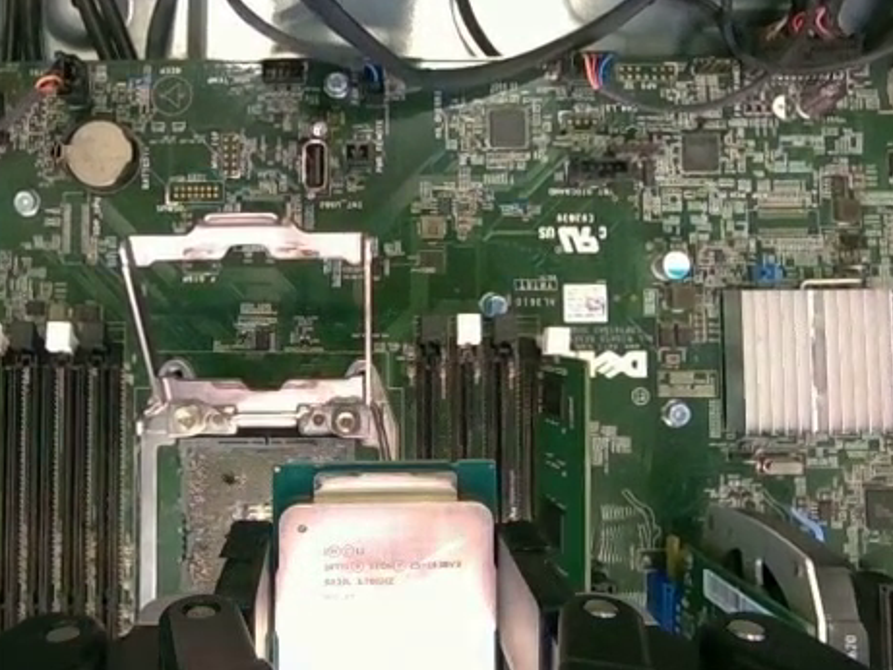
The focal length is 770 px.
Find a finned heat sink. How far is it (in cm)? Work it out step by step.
Pixel: (802, 359)
Endpoints: (809, 289), (813, 436)
Size in pixels = √((813 - 809)² + (436 - 289)²) = 147 px
True size ≈ 4.2 cm
Depth = focal length × true size / size in pixels = 770 × 4.2 / 147 = 22.0 cm
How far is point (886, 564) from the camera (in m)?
0.222
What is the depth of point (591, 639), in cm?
10.0
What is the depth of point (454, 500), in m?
0.153
